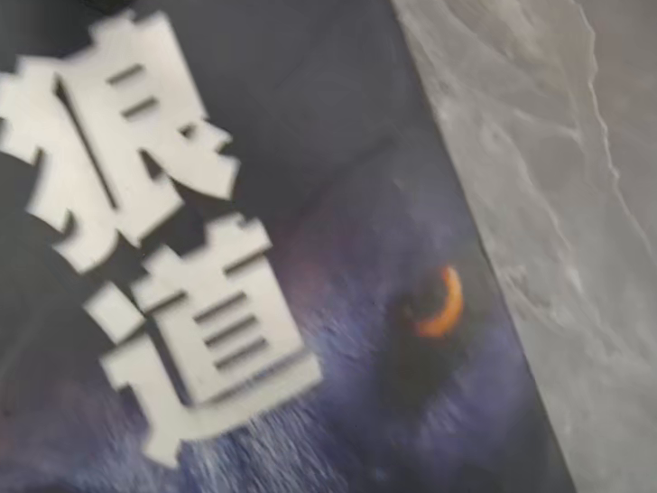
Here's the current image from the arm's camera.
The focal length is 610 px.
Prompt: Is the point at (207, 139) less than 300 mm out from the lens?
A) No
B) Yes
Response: B)

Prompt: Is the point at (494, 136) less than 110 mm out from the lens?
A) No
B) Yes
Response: A)

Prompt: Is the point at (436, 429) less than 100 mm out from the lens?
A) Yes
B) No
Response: B)

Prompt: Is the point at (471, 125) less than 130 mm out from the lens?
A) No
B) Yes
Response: A)

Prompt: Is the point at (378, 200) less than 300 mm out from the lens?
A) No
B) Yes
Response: B)

